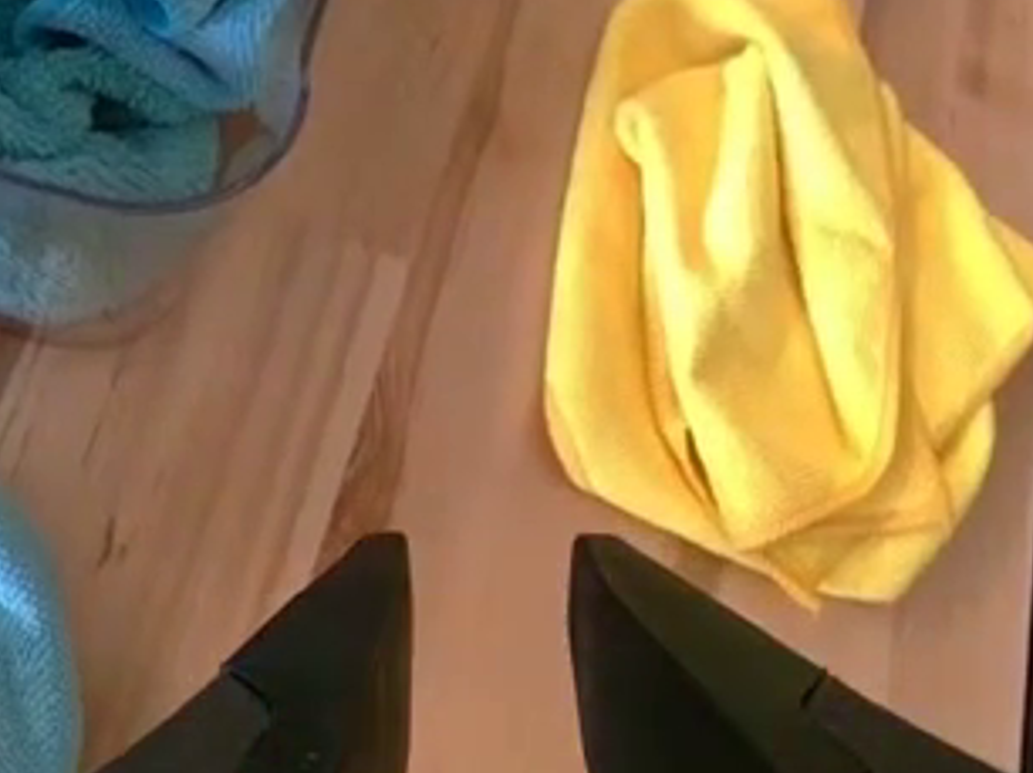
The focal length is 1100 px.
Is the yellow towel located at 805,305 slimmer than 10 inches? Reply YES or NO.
YES.
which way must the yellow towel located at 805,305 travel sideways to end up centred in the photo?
left
